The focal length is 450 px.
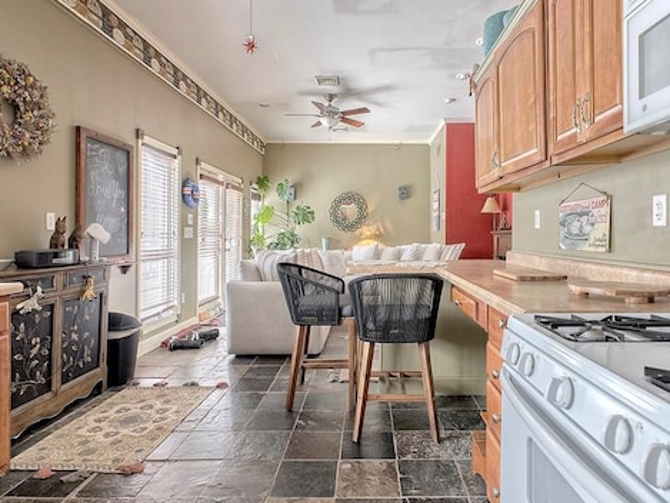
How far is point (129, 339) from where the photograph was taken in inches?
129

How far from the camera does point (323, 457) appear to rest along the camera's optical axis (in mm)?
2236

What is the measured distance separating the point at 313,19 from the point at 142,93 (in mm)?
1666

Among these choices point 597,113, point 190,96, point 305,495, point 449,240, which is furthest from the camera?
point 449,240

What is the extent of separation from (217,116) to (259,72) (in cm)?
119

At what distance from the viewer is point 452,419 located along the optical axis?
2697 millimetres

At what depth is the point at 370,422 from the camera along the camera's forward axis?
2680 mm

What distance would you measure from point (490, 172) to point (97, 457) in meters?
2.63

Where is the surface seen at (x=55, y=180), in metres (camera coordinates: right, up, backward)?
(-1.88, 0.47, -2.94)

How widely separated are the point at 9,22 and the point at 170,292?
2.82 metres

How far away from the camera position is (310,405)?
2941 mm

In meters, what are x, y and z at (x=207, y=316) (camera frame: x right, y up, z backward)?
(-1.65, -0.84, -5.74)

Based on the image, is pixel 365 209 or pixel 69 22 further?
pixel 365 209

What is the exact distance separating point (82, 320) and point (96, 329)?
20 cm

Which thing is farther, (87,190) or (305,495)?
(87,190)

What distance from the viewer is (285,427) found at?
259cm

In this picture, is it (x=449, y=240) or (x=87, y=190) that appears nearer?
(x=87, y=190)

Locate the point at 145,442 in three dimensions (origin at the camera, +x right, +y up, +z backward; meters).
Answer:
(-1.02, -1.02, -2.37)

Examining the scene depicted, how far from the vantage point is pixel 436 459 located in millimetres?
2224

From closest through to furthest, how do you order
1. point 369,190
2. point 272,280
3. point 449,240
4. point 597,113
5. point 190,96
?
1. point 597,113
2. point 272,280
3. point 190,96
4. point 449,240
5. point 369,190

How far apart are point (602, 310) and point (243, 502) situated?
5.03 feet

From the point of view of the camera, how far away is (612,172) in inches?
77.8

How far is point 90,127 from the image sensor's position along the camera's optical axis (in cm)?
330
